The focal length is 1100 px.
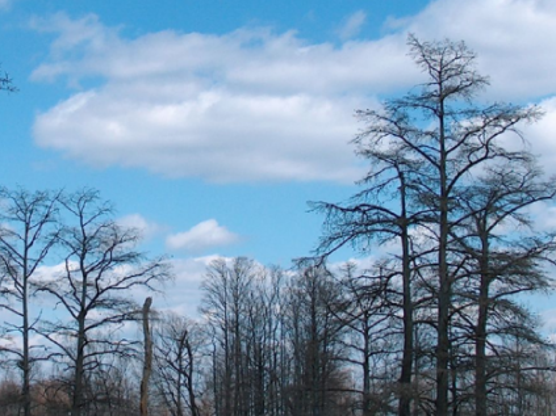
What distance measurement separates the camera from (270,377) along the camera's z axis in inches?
2681

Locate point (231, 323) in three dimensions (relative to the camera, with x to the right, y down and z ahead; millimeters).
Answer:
(-2979, 7474, 71128)

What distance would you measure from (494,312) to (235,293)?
43210mm

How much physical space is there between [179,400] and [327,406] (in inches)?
1006

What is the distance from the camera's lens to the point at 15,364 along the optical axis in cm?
3396

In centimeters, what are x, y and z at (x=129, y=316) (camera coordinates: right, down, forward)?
(-519, 383, 3826)

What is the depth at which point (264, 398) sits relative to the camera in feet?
225

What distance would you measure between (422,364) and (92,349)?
44.5 ft

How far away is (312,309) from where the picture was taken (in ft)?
154

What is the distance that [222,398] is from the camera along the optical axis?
234ft

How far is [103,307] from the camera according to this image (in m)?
38.3

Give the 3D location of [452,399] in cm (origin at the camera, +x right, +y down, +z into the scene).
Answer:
(443, 493, 2892)

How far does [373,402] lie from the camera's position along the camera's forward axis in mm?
28273

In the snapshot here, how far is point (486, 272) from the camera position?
28293 millimetres

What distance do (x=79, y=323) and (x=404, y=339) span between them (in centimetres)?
1320

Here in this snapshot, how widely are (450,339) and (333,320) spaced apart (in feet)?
10.6

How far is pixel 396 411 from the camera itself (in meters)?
29.3

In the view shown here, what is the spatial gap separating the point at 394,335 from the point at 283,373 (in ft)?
132
